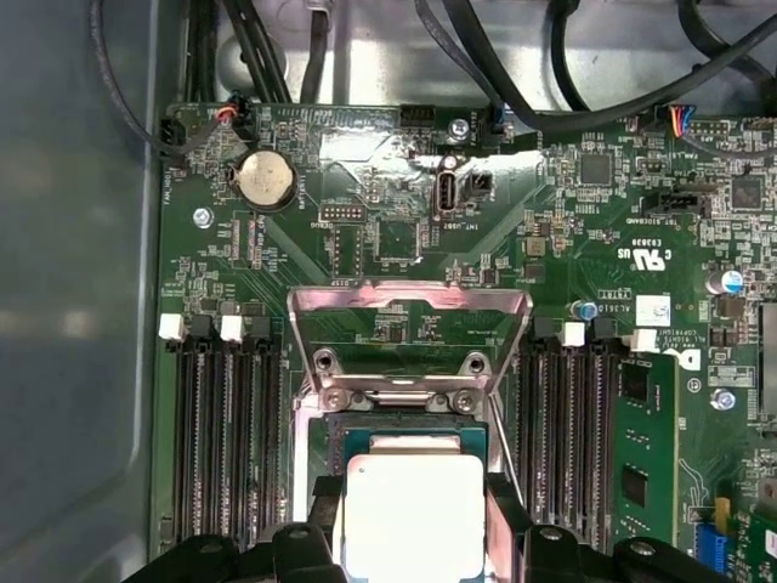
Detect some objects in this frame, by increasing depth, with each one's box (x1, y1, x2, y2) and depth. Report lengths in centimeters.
1. black cable: [415, 0, 503, 109], 12.6 cm
2. black cable: [443, 0, 777, 132], 12.8 cm
3. green motherboard: [152, 104, 777, 565], 16.1 cm
4. blue connector: [696, 523, 728, 574], 16.9 cm
5. metal CPU socket bracket: [288, 281, 532, 414], 17.1 cm
6. black RAM slot: [172, 343, 197, 544], 17.4 cm
7. black RAM slot: [229, 349, 255, 549], 17.4 cm
8. black RAM slot: [198, 346, 225, 534], 17.4 cm
9. black RAM slot: [544, 350, 563, 523], 17.5 cm
10. black RAM slot: [253, 345, 280, 536], 17.5 cm
11. black RAM slot: [515, 346, 534, 504], 17.5 cm
12. black cable: [548, 0, 590, 112], 18.5 cm
13. black cable: [237, 0, 293, 103], 18.9 cm
14. black cable: [223, 0, 274, 103], 19.0 cm
15. black cable: [183, 0, 202, 102], 19.4 cm
16. black cable: [300, 11, 329, 103], 19.5 cm
17. black cable: [197, 0, 217, 103], 19.5 cm

